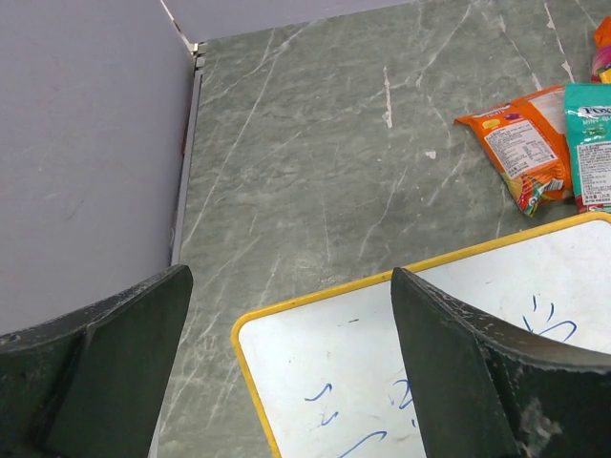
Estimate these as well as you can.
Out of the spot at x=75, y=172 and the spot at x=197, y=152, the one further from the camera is the spot at x=197, y=152.
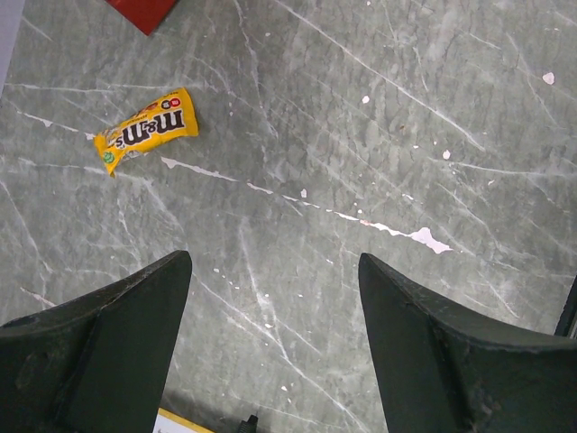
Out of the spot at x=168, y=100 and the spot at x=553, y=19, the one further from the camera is the spot at x=168, y=100.
